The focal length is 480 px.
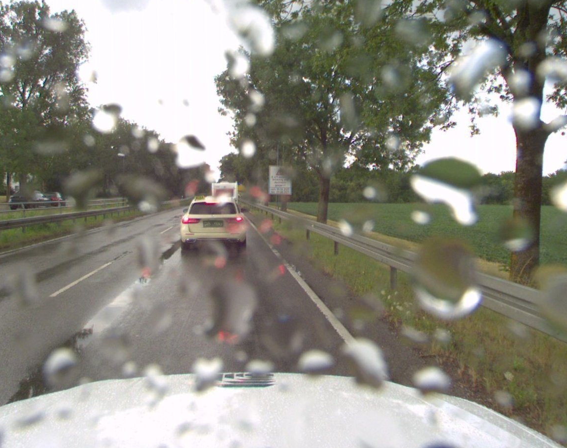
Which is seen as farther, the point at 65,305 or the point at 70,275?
the point at 70,275

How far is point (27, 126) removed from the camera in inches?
1933

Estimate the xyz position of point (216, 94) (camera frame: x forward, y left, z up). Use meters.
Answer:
(28.51, 4.23, 7.81)

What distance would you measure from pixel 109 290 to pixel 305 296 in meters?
3.12

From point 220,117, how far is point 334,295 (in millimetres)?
24032

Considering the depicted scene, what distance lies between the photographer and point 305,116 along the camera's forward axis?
23846 millimetres

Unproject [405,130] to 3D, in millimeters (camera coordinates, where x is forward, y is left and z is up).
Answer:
(26137, -6275, 4925)

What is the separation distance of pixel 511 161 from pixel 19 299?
30.5 ft

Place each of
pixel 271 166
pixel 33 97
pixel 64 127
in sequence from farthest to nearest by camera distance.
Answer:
pixel 64 127, pixel 33 97, pixel 271 166

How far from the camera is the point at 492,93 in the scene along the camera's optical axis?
549 inches

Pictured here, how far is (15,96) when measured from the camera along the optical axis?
5328cm

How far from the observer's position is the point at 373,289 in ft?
24.3

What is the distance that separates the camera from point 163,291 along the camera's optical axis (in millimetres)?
7541

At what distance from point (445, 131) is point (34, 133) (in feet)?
162

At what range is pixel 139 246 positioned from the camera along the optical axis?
14.1m

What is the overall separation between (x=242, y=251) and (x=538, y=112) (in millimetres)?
7177

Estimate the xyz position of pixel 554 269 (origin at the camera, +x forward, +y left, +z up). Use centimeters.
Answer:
(1859, -950, -151)

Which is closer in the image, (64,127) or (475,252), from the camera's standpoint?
(475,252)

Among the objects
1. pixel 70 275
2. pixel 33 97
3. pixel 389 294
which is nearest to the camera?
pixel 389 294

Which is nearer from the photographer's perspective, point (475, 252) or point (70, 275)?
point (70, 275)

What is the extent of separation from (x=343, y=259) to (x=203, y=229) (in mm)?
3817

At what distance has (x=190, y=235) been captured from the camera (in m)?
12.3

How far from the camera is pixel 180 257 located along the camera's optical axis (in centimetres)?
1197
